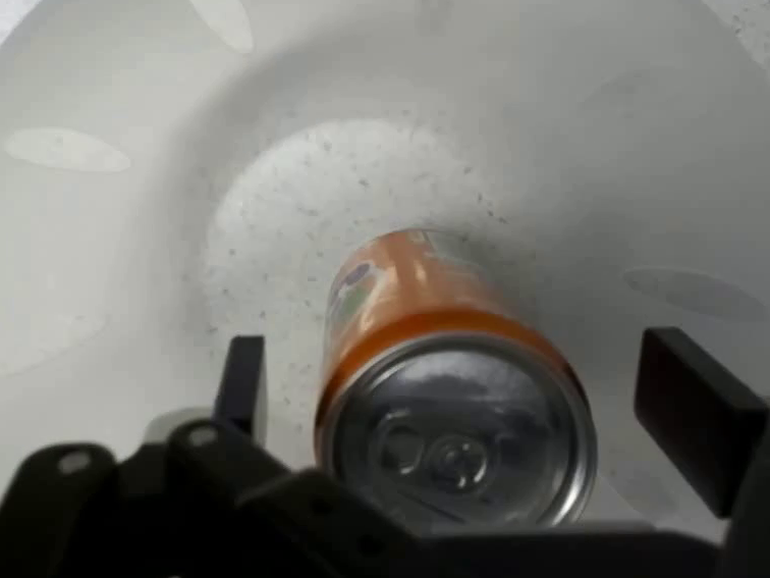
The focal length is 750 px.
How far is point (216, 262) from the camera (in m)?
0.247
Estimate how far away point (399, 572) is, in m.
0.082
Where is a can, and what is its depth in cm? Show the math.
Position in the image: (454, 433)
Edge pixels: (323, 380), (578, 380)
Size in the image = 578 - 323 = 255 px
Actual size ≈ 5.0 cm
Distance = focal length × actual size / size in the image = 750 × 5.0 / 255 = 14.7 cm
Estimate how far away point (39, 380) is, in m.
0.199
